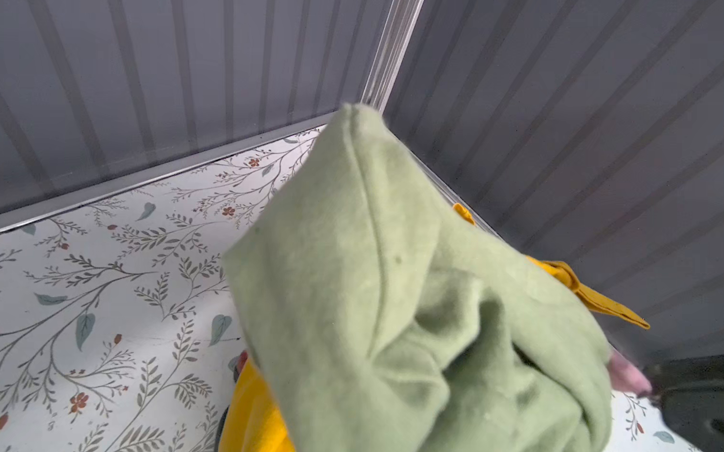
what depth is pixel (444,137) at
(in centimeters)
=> 60.7 centimeters.
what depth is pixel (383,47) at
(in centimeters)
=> 58.7 centimeters.
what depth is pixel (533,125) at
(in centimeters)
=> 48.6 centimeters.
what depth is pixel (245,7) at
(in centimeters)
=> 37.3 centimeters.
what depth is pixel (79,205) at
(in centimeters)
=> 36.4 centimeters.
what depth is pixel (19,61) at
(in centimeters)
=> 27.4 centimeters.
